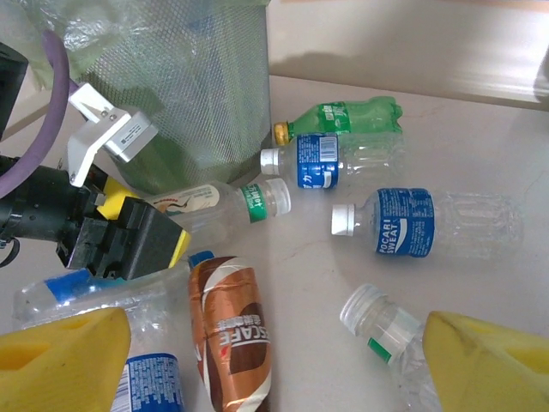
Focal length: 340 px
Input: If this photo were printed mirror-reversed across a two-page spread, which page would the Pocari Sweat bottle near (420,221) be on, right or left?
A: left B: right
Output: A
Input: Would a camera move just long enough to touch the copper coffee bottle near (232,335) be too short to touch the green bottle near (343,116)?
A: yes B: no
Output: A
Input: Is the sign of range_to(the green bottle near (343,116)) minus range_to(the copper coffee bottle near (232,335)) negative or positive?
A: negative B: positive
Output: B
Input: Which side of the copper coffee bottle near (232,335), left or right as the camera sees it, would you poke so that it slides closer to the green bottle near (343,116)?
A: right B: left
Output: B
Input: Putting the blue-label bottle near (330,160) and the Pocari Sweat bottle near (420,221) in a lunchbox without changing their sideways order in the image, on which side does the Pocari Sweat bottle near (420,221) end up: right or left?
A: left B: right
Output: B
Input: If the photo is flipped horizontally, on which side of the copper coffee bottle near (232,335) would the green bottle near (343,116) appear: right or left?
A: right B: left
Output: B
